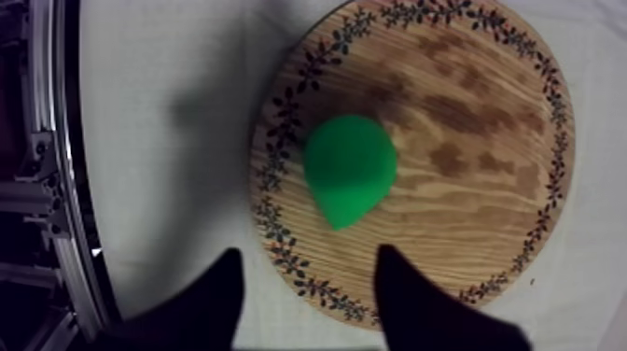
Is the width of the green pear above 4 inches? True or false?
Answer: false
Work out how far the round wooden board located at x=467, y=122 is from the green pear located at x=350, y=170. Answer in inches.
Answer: roughly 4.7 inches
